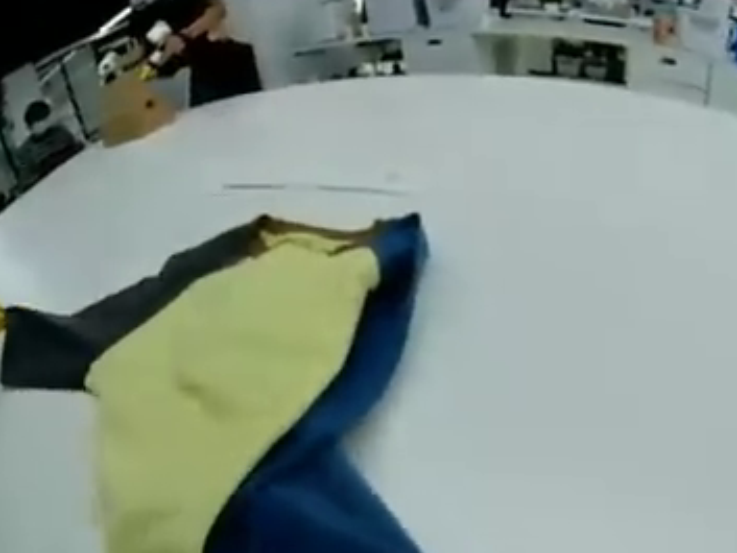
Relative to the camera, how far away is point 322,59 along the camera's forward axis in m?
2.921

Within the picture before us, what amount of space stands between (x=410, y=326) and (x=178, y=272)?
0.253 m

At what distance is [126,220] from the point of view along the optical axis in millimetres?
613

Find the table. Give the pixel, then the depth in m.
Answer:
[637, 307], 0.259 m

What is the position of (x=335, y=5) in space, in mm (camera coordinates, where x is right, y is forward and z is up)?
(-258, 2384, 1705)

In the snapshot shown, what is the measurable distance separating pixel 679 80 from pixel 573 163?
5.994 ft

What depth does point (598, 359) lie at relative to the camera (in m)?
0.232

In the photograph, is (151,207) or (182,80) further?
(182,80)

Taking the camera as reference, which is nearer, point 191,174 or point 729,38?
point 191,174

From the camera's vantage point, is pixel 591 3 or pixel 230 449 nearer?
pixel 230 449

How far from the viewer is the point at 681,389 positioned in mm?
201

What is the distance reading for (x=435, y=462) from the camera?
0.205m

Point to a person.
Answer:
[180, 5]

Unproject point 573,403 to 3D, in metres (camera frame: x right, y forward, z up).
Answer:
(0.110, 0.213, -0.067)

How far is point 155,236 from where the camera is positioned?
0.517 metres

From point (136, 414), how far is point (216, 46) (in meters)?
1.683

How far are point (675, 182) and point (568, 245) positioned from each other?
19.5cm

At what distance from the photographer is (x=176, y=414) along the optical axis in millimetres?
226

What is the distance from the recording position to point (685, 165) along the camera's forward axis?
419 mm
